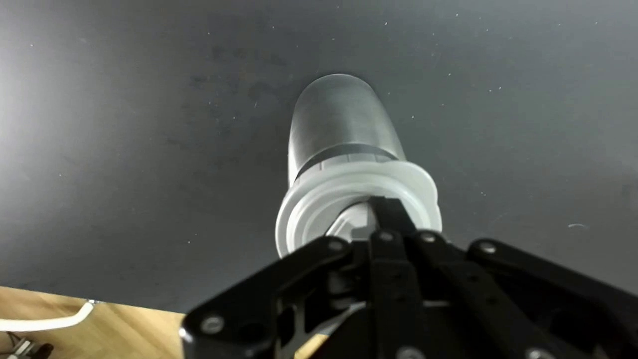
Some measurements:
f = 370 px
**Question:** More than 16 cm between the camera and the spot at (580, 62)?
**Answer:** yes

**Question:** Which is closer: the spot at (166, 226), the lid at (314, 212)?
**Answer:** the lid at (314, 212)

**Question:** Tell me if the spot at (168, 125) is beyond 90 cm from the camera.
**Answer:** no

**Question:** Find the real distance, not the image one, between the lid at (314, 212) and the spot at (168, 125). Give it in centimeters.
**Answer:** about 29.0 cm

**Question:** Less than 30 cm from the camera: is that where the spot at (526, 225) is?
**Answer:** no

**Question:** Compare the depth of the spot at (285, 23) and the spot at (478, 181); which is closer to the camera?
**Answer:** the spot at (285, 23)

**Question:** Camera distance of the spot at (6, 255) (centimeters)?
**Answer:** about 48.3 cm

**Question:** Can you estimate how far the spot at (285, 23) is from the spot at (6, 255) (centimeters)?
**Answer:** about 47.2 cm

